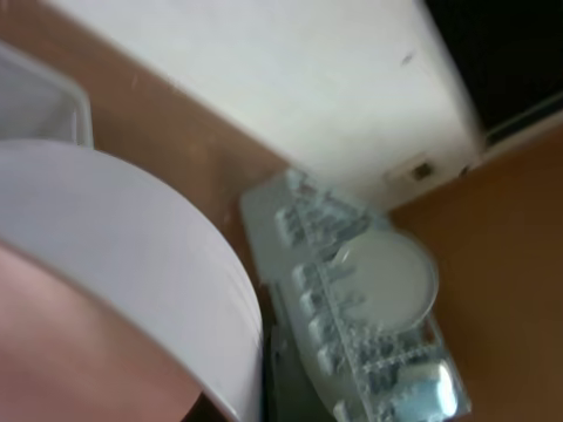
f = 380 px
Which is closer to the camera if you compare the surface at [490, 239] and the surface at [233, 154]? the surface at [233, 154]
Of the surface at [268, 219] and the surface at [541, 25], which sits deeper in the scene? the surface at [541, 25]
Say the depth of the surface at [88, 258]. 6.3 centimetres
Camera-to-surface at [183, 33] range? 59.1 centimetres
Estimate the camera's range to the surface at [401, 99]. 83.2 centimetres
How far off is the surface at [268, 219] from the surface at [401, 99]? 43.6 centimetres
